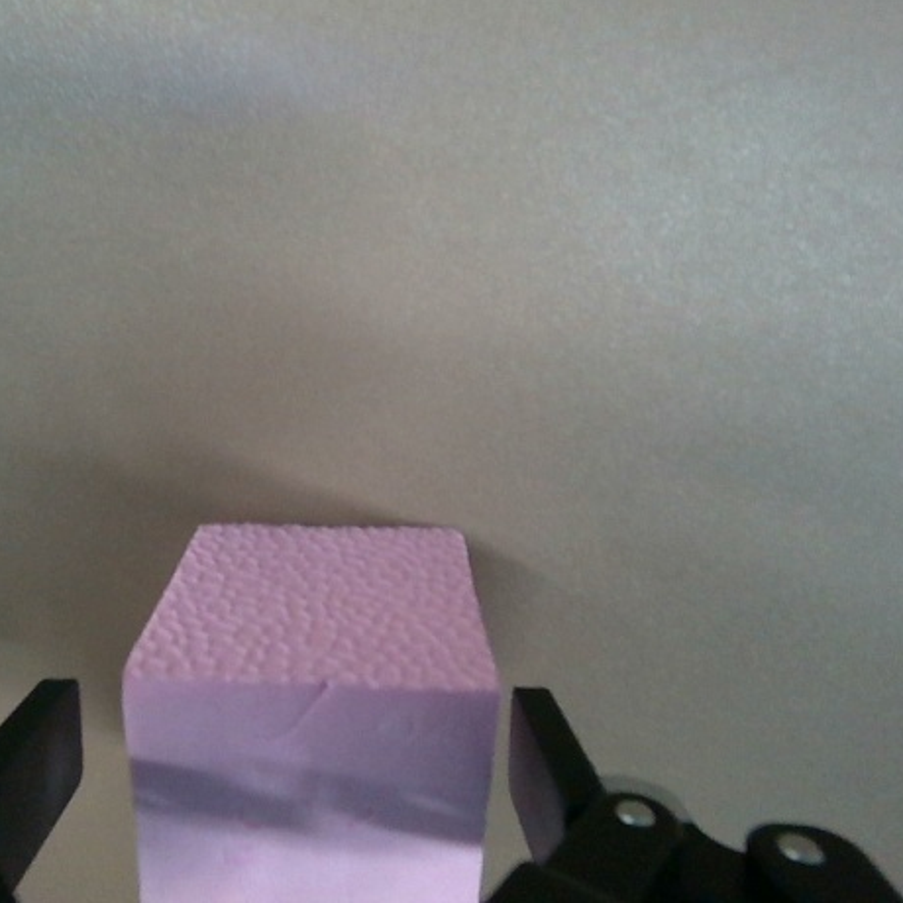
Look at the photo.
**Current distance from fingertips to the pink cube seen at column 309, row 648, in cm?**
5 centimeters

